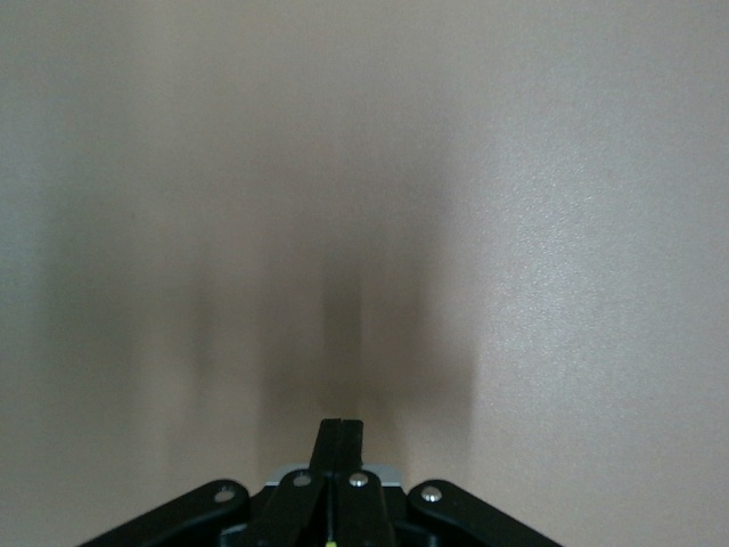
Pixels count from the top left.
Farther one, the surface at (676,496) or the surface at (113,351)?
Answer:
The surface at (113,351) is deeper.
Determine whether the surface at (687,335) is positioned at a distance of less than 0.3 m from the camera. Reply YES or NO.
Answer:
YES.
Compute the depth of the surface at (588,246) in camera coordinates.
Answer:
0.139 m, roughly.
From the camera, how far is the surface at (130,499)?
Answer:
I'd estimate 0.173 m.
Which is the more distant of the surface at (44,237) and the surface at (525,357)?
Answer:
The surface at (44,237) is the farther one.
